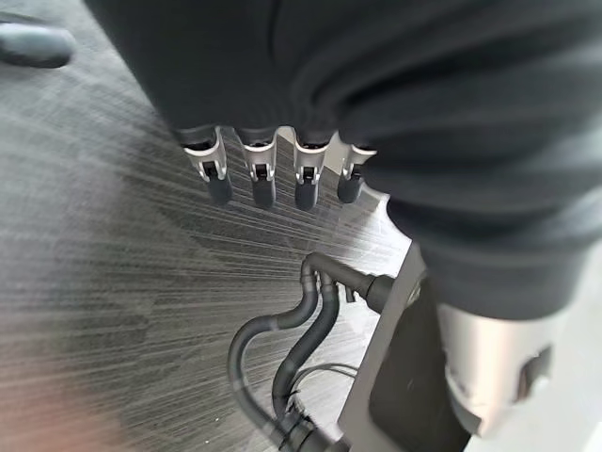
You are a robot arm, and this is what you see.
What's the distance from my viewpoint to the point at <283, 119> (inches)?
3.2 in.
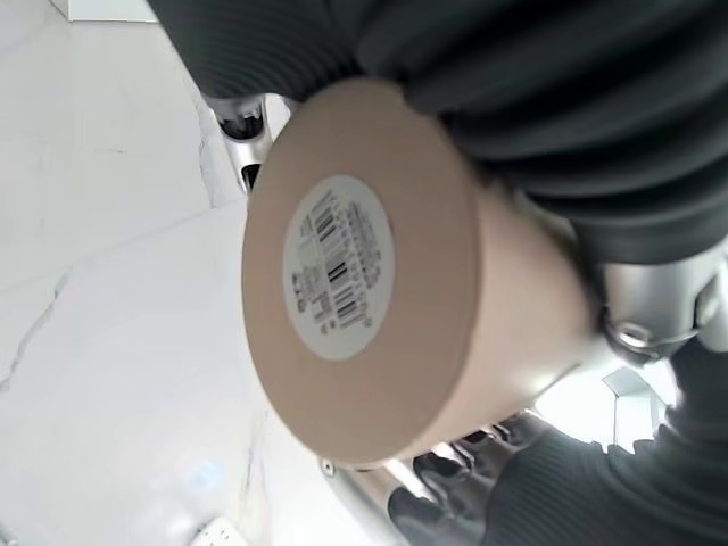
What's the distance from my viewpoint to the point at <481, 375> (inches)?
2.5 in.
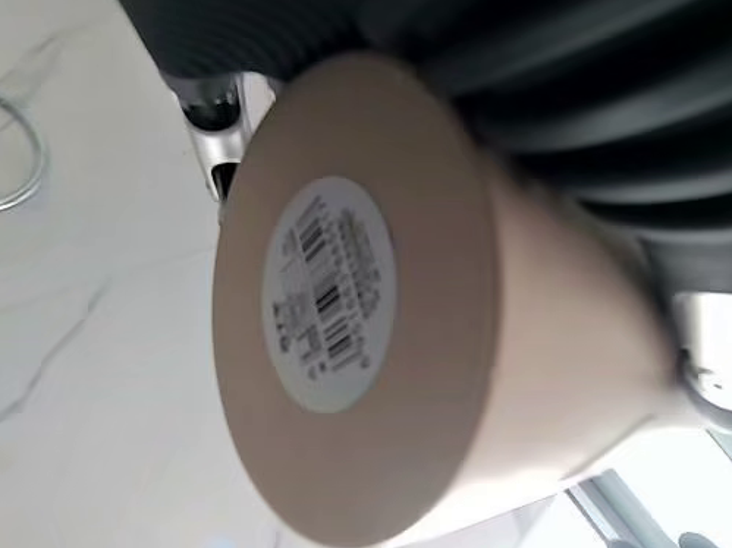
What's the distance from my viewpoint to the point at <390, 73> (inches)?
2.8 in.
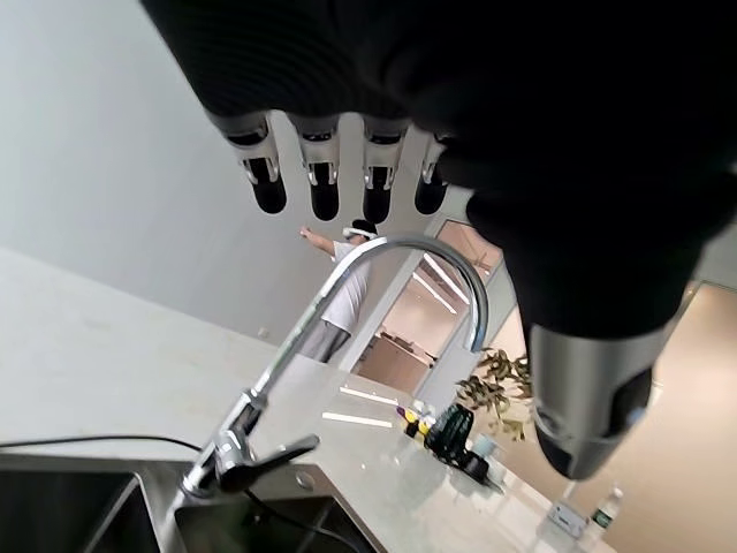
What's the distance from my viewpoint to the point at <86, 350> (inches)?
22.1 in.
